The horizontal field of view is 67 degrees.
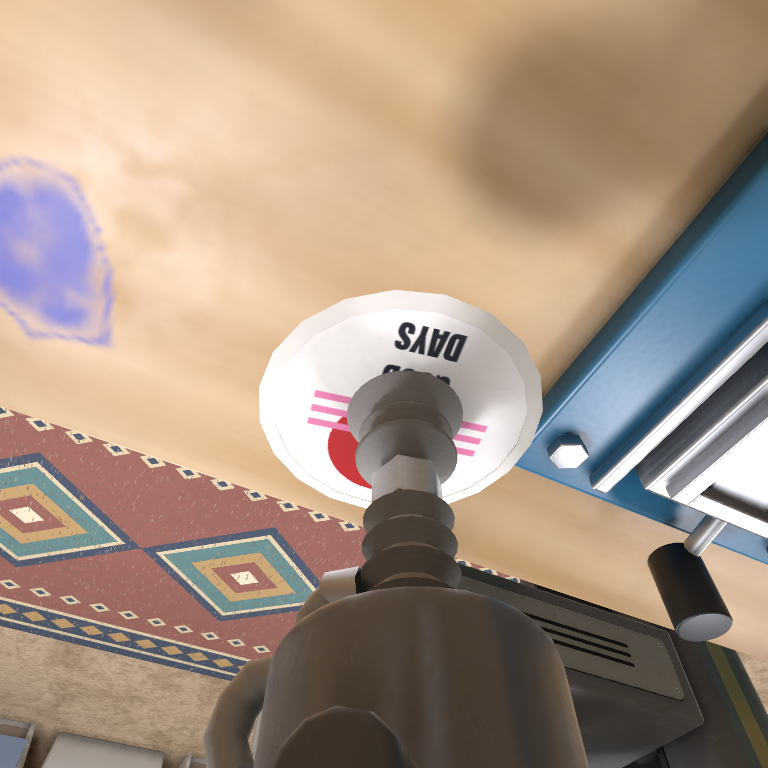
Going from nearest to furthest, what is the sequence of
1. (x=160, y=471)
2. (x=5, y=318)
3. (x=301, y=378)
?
1. (x=301, y=378)
2. (x=5, y=318)
3. (x=160, y=471)

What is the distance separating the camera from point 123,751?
2.338m

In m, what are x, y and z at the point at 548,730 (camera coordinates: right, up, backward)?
(0.017, -0.036, -0.060)

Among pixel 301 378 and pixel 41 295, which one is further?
pixel 41 295

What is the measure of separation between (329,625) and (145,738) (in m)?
2.823

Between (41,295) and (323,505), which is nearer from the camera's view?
(41,295)

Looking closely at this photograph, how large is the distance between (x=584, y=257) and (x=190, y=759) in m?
2.851

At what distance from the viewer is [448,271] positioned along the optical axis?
8.13 inches

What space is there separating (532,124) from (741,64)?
2.35 inches

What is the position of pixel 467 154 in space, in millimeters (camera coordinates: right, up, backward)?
(26, 72, -182)

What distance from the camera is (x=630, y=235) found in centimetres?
19.8

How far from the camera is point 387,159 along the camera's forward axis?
0.602ft

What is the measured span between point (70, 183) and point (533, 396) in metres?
0.164

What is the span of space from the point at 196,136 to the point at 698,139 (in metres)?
0.155

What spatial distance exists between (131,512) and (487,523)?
4.723ft

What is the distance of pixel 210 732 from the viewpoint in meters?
0.079

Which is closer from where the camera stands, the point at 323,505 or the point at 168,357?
the point at 168,357

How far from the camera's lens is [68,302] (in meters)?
0.215

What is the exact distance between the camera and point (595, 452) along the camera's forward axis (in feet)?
0.784

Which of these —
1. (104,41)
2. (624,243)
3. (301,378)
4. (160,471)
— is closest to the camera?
(301,378)

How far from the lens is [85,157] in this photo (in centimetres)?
18.4

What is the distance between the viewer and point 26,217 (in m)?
0.196

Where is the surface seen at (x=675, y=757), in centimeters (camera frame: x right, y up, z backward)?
(24.0, -30.7, -47.8)
